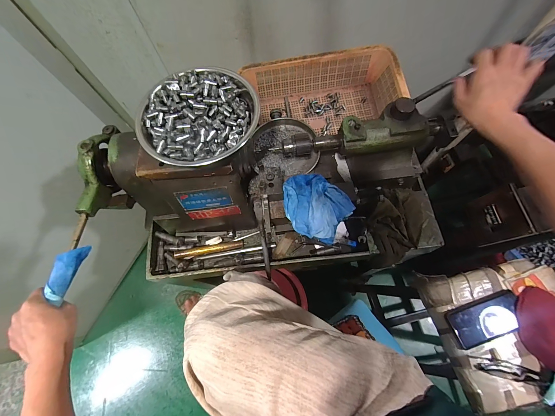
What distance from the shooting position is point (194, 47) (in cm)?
70.4

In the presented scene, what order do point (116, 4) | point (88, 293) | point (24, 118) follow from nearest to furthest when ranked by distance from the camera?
point (116, 4) → point (24, 118) → point (88, 293)

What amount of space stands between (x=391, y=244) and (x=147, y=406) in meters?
1.270

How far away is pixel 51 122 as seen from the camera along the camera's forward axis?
725 millimetres

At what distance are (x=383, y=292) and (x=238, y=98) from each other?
3.125 ft

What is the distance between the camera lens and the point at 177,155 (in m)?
0.322

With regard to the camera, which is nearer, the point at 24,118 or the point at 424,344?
the point at 24,118

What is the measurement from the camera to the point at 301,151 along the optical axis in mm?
443

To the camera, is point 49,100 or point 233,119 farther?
point 49,100

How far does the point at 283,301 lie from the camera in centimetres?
46.0

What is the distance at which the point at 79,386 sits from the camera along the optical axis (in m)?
1.134

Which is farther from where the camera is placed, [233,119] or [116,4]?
[116,4]

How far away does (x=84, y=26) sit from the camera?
2.023ft

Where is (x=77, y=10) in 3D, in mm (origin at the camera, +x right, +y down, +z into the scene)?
(-472, -465, 587)

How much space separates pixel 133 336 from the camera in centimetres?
118.2

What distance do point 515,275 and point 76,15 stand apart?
1.188 metres

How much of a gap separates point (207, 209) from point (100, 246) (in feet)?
2.715

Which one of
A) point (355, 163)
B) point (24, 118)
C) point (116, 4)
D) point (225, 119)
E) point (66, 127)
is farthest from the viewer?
point (66, 127)

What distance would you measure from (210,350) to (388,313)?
1.108 m

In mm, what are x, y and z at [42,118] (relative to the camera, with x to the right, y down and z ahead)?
(-667, -254, 707)

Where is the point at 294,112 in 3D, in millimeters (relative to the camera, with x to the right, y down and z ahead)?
(50, -276, 721)

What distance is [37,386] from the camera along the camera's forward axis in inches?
11.19

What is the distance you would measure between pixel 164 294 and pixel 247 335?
1091 mm
